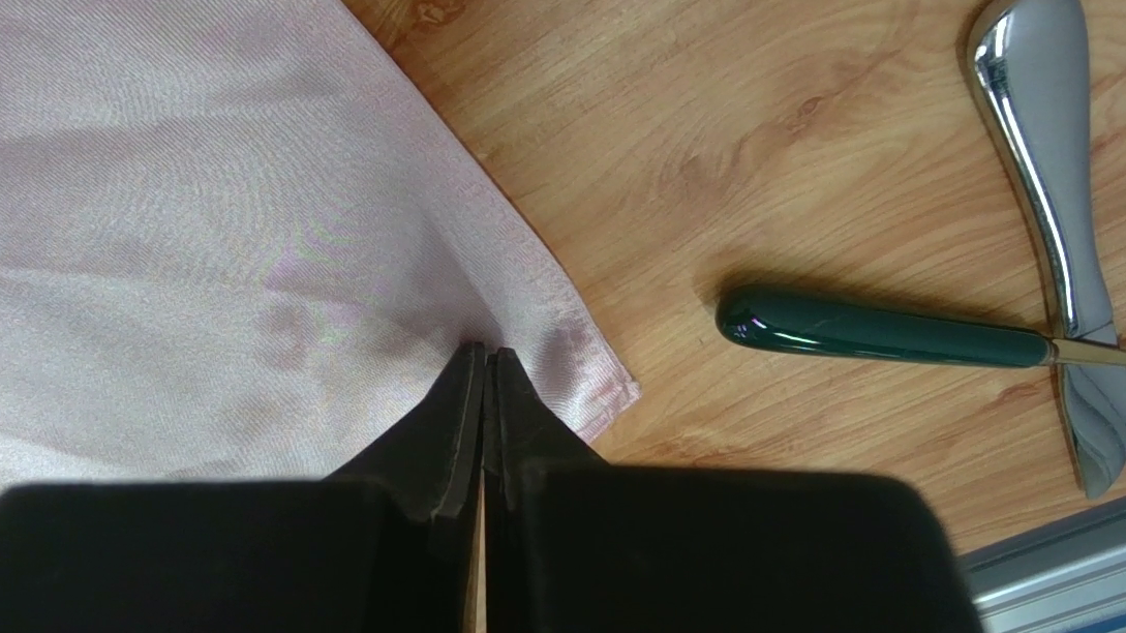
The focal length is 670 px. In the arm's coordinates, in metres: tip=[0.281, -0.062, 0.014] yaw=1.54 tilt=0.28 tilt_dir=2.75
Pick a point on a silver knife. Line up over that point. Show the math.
Silver knife: pixel (1026, 54)
Where the gripper would land: (478, 352)
Offset right in the image ≈ 0.096 m
Offset up in the image ≈ 0.065 m
Image right, in the arm's axes = (cos(yaw), sin(yaw)) = (cos(1.54), sin(1.54)) = (0.031, 1.000)
Image up, in the arm's axes = (-sin(yaw), cos(yaw)) = (-1.000, 0.031)
Move = offset right × image right + offset up × image up = 0.096 × (0.031, 1.000) + 0.065 × (-1.000, 0.031) = (-0.062, 0.098) m
New position = tip + move = (0.281, -0.062) + (-0.062, 0.098) = (0.219, 0.036) m
Length of the move = √((-0.062)² + 0.098²) = 0.116 m
Lined up already (within 0.02 m)? 0.116 ≥ 0.02, so no
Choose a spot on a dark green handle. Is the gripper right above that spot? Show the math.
Dark green handle: pixel (778, 320)
Where the gripper would land: (478, 352)
Offset right in the image ≈ 0.063 m
Offset up in the image ≈ 0.012 m
Image right, in the arm's axes = (cos(yaw), sin(yaw)) = (cos(1.54), sin(1.54)) = (0.031, 1.000)
Image up, in the arm's axes = (-sin(yaw), cos(yaw)) = (-1.000, 0.031)
Move = offset right × image right + offset up × image up = 0.063 × (0.031, 1.000) + 0.012 × (-1.000, 0.031) = (-0.010, 0.063) m
New position = tip + move = (0.281, -0.062) + (-0.010, 0.063) = (0.271, 0.001) m
Length of the move = √((-0.010)² + 0.063²) = 0.064 m
Lined up (within 0.02 m)? 0.064 ≥ 0.02, so no
